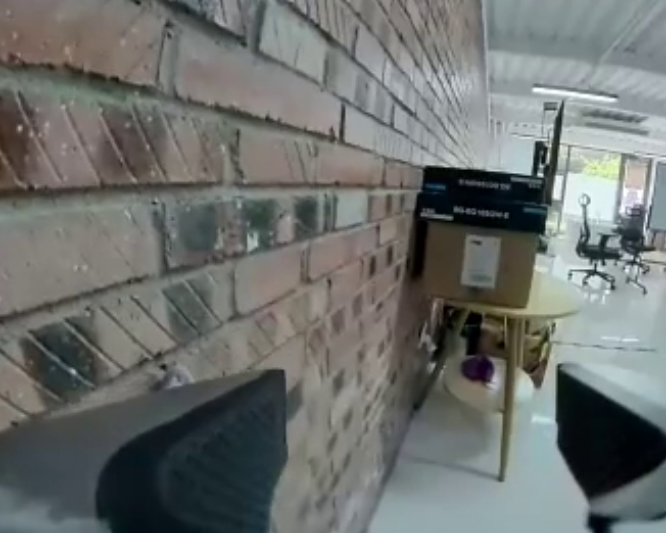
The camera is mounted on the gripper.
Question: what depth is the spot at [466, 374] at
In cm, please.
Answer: Looks like 114.1 cm.

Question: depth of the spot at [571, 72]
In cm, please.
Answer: 255.5 cm from the camera.

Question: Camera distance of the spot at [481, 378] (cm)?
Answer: 110.9 cm.

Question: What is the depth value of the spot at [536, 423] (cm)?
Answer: About 120.5 cm.

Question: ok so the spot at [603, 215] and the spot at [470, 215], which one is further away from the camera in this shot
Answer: The spot at [603, 215].

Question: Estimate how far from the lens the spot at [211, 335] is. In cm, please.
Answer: Maybe 27.2 cm.

